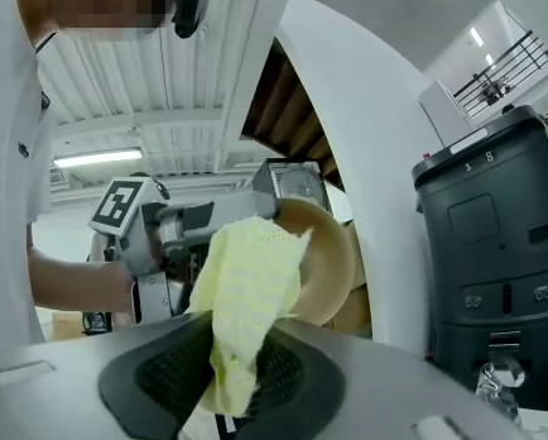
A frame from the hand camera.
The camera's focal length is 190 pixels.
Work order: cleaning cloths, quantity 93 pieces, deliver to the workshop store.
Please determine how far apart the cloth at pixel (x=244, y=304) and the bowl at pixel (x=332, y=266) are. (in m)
0.12
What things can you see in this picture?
I can see a pale yellow cloth, a tan bowl, a gripper device with a black and white square marker, a large black case, a person's arm, a railing and a ceiling light.
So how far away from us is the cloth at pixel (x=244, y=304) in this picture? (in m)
0.09
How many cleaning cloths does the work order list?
The work order lists 93 pieces.
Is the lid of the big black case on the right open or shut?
The lid of the black case is shut.
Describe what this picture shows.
A wide-angle view from a gripper shows a pale yellow cloth held in front of a tan bowl, with another gripper device and a person's arm behind it, in a white room with a large black case on the right.
